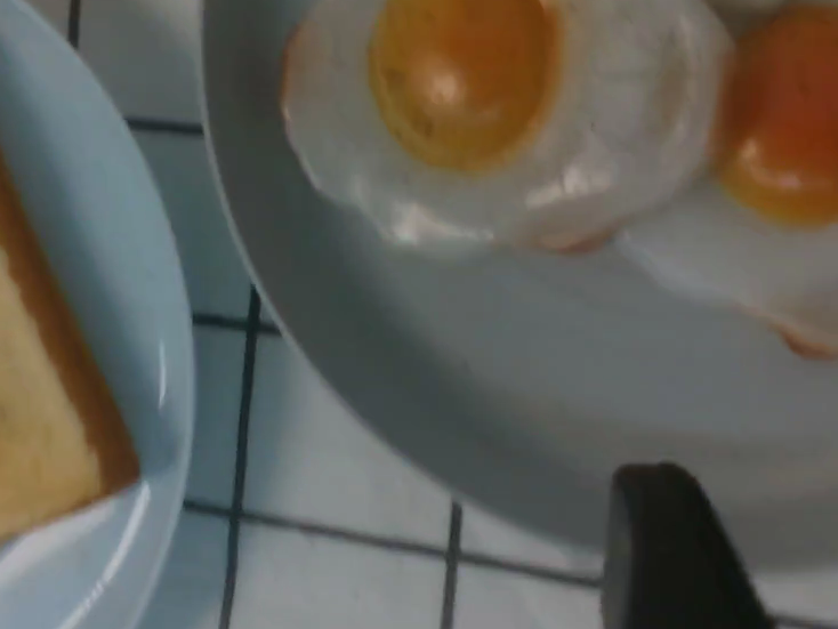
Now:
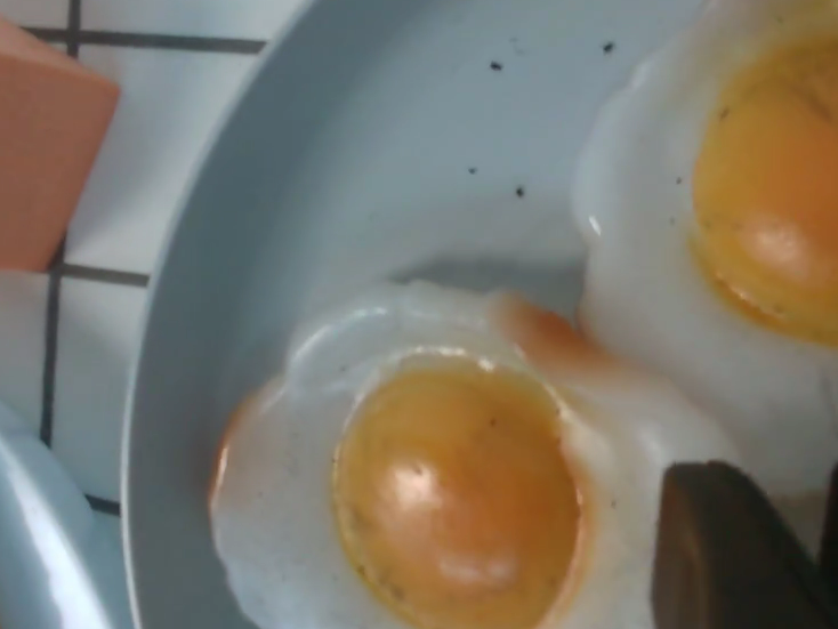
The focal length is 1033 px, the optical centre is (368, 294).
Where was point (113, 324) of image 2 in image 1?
out of view
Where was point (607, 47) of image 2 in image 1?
out of view
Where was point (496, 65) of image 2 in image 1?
out of view
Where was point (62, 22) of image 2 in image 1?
out of view
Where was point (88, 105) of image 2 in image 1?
out of view
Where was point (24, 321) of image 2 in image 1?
out of view
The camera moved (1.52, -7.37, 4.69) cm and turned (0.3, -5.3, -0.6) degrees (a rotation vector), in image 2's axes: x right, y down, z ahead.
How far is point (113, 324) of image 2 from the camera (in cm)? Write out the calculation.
Same point in image 1: out of view, so can't triangulate
Estimated depth: about 18.1 cm
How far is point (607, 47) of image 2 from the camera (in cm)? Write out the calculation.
Same point in image 1: out of view, so can't triangulate
Estimated depth: about 14.4 cm
